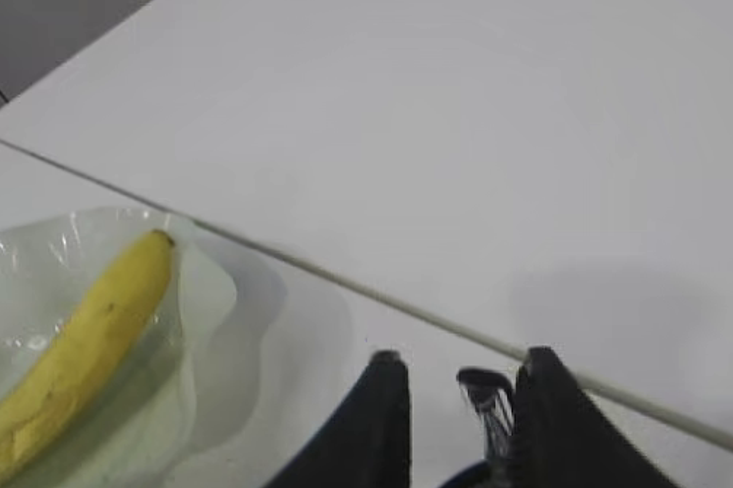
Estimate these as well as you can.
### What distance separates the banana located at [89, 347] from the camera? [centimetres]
35.3 centimetres

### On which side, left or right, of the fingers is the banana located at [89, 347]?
left

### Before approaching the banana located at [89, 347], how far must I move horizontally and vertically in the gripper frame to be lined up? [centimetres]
17.6 centimetres to the left, 12.9 centimetres down

